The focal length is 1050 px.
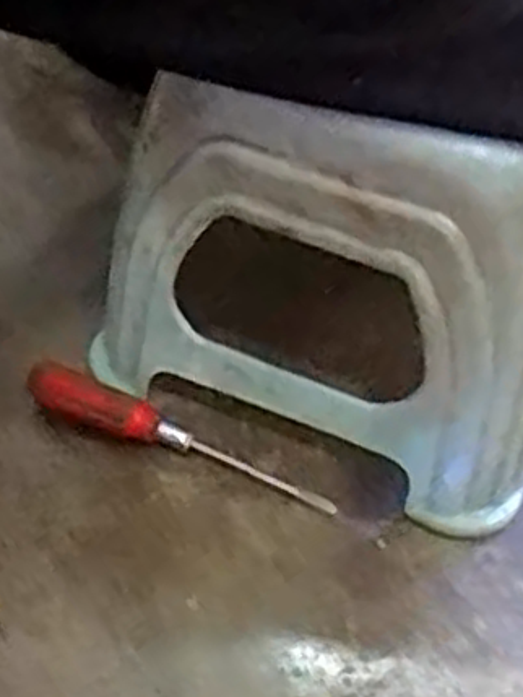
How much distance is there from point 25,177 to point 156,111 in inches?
12.18

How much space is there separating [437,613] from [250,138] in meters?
0.27

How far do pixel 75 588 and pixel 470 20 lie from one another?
34.4cm

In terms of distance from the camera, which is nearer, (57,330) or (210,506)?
(210,506)

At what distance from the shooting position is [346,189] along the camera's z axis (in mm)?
516

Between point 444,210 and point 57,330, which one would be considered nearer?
point 444,210

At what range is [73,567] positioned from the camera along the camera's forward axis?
22.61 inches

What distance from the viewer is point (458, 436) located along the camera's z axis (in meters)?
0.57

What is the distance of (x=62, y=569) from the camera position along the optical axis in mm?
573

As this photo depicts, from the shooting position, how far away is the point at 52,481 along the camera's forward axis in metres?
0.61

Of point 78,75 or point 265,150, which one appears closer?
point 265,150

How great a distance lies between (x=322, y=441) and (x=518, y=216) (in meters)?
0.21

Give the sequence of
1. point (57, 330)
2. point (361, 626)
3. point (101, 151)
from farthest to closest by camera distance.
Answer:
point (101, 151) > point (57, 330) > point (361, 626)

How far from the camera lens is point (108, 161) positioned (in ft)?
2.73

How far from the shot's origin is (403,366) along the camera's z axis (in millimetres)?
690

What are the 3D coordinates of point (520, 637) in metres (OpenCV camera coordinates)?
(0.140, 0.157, 0.564)

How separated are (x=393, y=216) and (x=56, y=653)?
0.28m

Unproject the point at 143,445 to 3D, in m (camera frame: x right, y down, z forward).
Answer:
(-0.071, 0.059, 0.631)

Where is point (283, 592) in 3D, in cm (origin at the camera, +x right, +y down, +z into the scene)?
(1.3, 13.6, 57.7)

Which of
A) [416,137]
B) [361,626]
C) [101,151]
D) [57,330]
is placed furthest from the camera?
[101,151]

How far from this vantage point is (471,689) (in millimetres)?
543

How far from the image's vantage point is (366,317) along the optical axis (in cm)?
69.6

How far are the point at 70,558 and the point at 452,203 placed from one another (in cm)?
27.7
